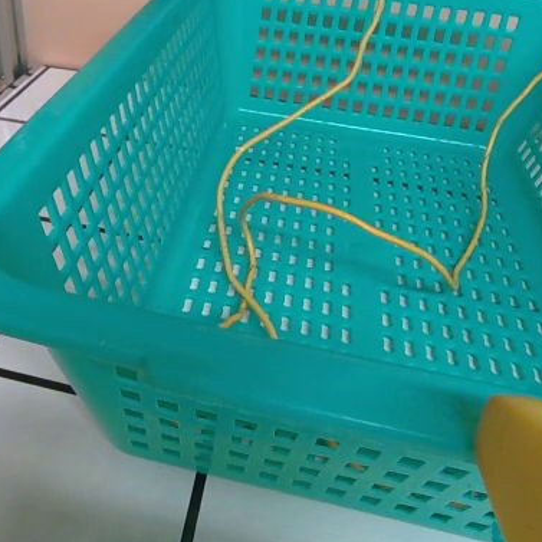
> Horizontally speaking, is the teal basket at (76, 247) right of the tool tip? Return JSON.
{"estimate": false}
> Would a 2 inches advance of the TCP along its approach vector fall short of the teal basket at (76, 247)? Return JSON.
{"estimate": true}
